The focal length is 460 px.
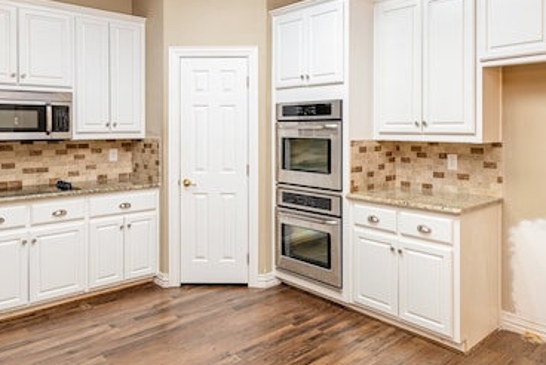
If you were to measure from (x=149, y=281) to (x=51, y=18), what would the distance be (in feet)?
7.72

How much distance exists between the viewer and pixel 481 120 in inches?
113

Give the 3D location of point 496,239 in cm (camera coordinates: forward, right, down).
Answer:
(313, 154, 39)

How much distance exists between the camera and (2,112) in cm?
345

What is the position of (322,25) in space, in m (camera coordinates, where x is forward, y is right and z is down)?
(3.46, 0.39, -1.23)

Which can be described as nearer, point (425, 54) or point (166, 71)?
point (425, 54)

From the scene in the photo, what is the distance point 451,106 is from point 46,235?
10.2 feet

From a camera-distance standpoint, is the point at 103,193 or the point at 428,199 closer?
the point at 428,199

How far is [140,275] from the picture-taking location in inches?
162

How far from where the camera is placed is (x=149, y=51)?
4.13m

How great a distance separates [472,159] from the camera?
325 cm

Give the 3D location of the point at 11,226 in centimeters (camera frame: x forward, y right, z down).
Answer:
(344, -186, 30)

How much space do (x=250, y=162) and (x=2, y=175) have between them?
199 cm

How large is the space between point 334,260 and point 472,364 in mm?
1177

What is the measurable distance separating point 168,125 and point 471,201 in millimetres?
2500

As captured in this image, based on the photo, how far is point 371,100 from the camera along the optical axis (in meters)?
3.51

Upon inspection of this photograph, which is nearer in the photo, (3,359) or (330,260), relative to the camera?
(3,359)

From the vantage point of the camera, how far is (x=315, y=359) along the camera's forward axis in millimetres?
2863

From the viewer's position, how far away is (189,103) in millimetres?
3976

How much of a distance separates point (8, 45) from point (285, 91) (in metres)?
2.15

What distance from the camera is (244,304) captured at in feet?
12.2
